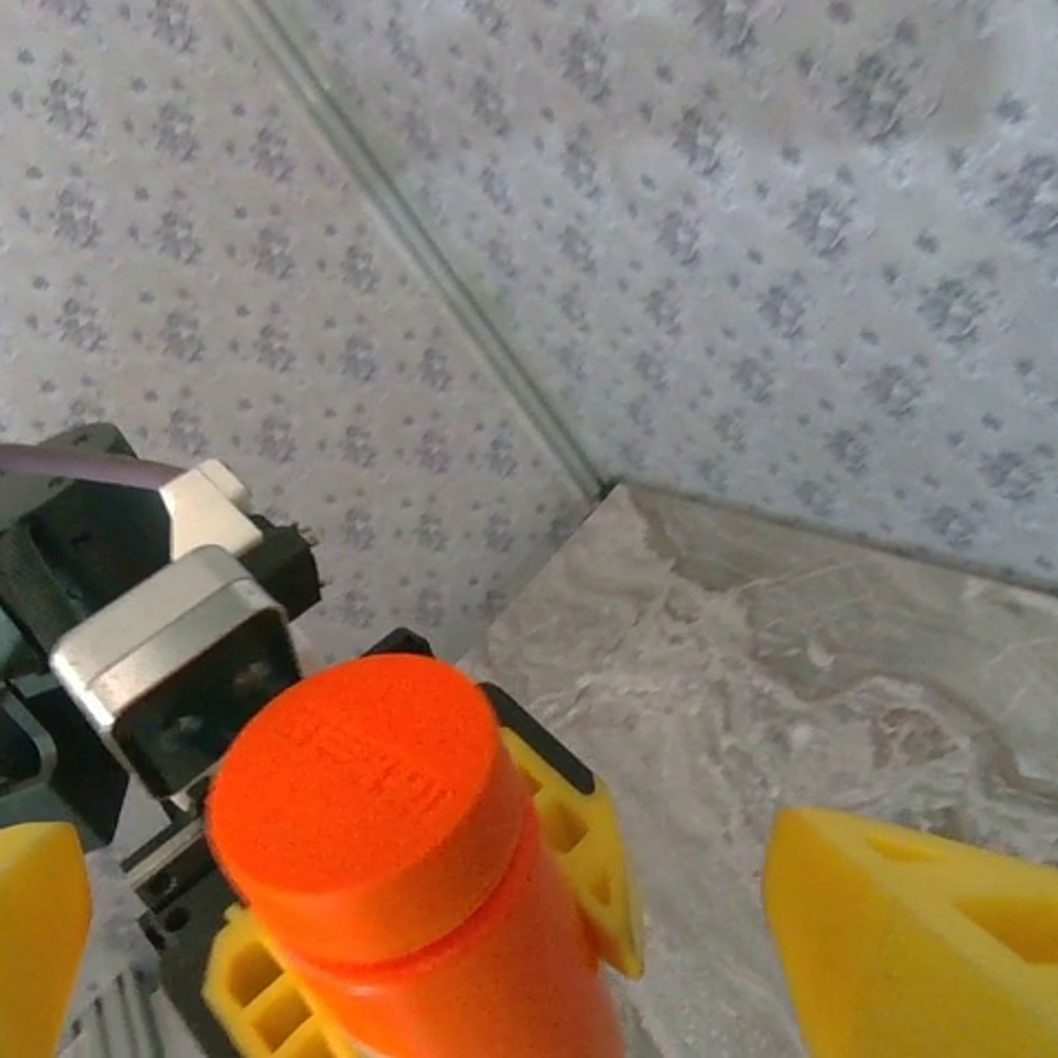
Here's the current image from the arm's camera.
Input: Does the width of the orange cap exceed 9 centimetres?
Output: nope
